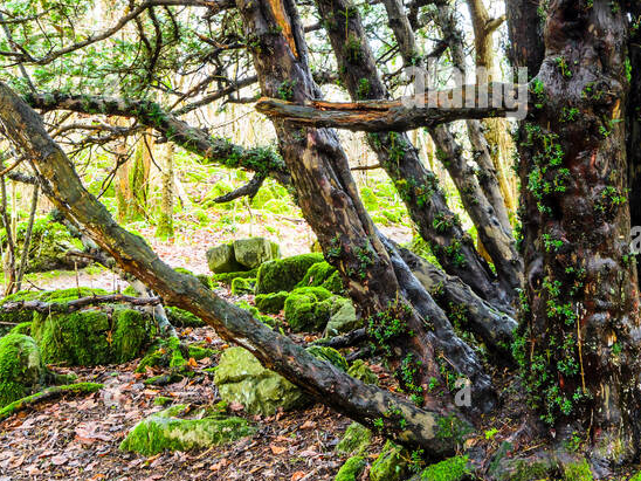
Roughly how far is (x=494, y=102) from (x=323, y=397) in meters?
1.91

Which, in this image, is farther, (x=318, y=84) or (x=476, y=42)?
(x=476, y=42)

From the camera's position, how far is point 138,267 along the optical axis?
331 cm

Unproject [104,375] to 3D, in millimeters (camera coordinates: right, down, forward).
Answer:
(-1964, 1233, 6873)

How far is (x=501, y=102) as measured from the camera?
10.5ft

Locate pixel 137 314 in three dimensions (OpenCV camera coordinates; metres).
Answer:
(-1.80, 0.70, 7.27)

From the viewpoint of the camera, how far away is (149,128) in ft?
16.5

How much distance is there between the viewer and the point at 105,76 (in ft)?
19.4

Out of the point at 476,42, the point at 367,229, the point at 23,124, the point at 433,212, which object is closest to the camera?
the point at 23,124

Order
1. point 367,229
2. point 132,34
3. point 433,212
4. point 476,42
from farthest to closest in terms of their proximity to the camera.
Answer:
1. point 132,34
2. point 476,42
3. point 433,212
4. point 367,229

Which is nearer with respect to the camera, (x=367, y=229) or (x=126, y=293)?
(x=367, y=229)

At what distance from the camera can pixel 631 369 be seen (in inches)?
130

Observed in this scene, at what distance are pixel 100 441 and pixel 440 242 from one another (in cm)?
309

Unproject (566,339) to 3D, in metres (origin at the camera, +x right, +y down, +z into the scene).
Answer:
(1.46, 0.58, 3.39)

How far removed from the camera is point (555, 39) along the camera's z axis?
123 inches

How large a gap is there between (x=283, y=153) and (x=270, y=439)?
2.33 meters

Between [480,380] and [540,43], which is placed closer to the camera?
[540,43]

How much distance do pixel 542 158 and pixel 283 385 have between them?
3177 millimetres

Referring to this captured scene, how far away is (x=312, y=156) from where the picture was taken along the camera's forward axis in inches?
162

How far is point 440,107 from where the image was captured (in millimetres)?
3009

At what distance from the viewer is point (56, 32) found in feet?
20.2

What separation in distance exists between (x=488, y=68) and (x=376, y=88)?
6.18 feet

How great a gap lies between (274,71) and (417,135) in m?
5.18
